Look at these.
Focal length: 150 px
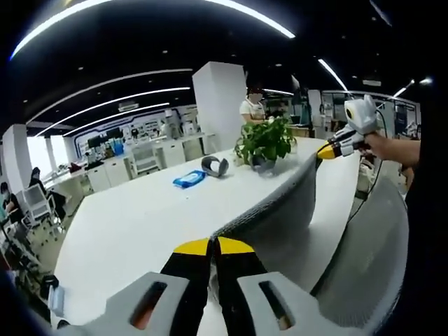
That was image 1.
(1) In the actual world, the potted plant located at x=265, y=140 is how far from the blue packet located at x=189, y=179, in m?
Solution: Roughly 0.474 m in a straight line.
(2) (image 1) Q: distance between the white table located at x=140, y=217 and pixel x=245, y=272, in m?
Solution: About 0.597 m.
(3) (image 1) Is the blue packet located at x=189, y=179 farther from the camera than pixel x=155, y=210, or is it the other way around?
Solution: The farther one is the blue packet located at x=189, y=179.
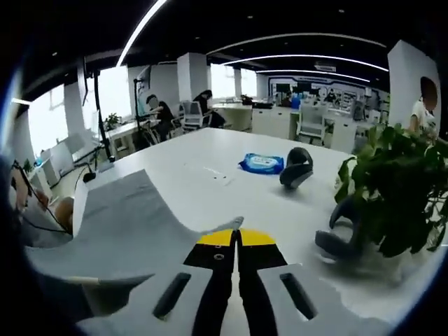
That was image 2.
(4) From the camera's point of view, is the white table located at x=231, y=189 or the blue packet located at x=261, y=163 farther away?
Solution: the blue packet
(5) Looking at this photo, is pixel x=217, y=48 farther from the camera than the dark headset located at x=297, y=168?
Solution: yes
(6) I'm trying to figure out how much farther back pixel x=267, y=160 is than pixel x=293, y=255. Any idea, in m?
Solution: Depth difference is 0.359 m.
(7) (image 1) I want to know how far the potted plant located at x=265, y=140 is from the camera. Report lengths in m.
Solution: Close to 0.784 m.
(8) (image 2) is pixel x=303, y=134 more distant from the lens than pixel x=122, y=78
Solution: no
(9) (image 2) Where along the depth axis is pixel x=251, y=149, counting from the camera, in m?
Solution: It's about 0.796 m away.
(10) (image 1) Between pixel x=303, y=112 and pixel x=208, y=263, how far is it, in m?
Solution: Roughly 2.248 m.
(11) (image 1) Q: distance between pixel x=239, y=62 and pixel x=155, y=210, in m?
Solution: Best guess: 4.206 m.
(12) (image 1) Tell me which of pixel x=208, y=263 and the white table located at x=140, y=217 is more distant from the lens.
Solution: The white table located at x=140, y=217 is the farther one.
